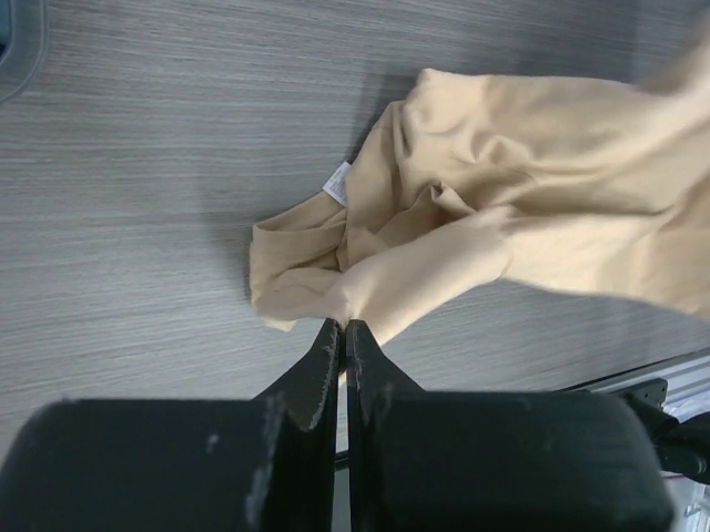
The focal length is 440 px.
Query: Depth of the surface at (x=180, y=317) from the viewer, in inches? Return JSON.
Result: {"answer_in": 12.9}
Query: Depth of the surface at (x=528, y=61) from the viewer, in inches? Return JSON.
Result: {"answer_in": 16.3}
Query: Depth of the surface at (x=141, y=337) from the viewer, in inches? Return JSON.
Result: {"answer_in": 12.5}
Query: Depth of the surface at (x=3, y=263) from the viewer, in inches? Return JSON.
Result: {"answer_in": 10.8}
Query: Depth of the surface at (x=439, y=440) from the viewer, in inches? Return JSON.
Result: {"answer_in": 1.2}
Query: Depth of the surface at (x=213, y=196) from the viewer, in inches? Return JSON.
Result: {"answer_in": 12.6}
